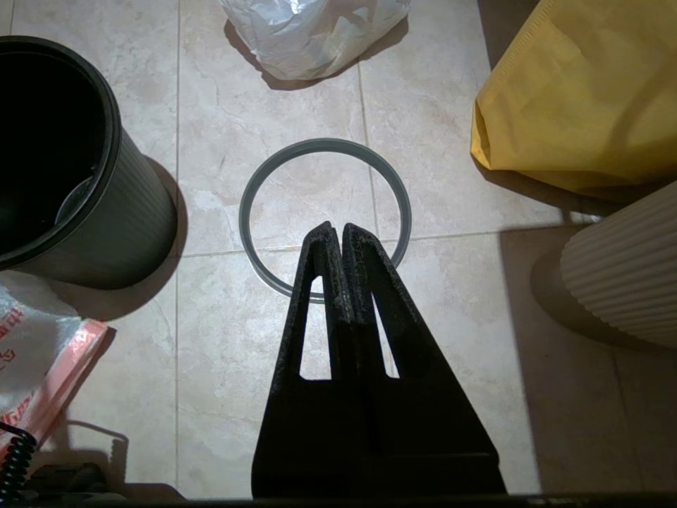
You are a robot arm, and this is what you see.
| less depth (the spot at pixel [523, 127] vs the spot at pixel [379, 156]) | spot at pixel [523, 127] |
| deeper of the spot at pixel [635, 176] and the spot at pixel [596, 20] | spot at pixel [635, 176] |
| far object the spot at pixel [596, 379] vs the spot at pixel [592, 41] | spot at pixel [596, 379] |
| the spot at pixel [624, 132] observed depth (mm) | 520 |
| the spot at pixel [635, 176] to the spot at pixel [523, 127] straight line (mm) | 147 |
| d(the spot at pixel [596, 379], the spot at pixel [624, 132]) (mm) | 336 |
